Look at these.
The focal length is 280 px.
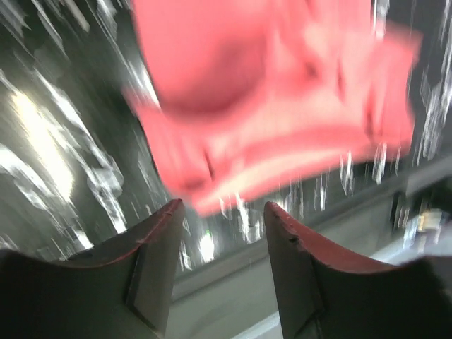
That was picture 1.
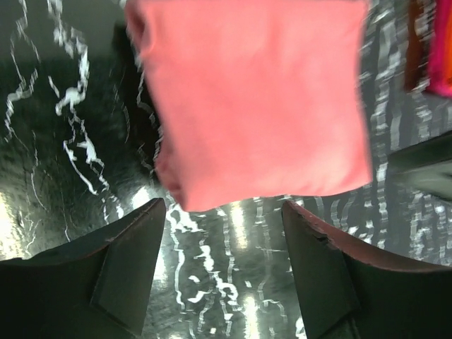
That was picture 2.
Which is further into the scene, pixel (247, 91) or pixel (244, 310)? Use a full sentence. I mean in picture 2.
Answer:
Checking pixel (247, 91) against pixel (244, 310), the farther from the camera turns out to be pixel (244, 310).
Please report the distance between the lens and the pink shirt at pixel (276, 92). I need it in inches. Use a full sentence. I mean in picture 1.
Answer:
Seen from the camera, the pink shirt at pixel (276, 92) lies at a depth of 11.0 inches.
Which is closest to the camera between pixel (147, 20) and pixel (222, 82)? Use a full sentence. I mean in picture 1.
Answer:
Looking at pixel (147, 20) and pixel (222, 82), what sits nearer the lens is pixel (147, 20).
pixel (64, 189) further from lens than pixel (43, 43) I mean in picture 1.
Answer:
yes
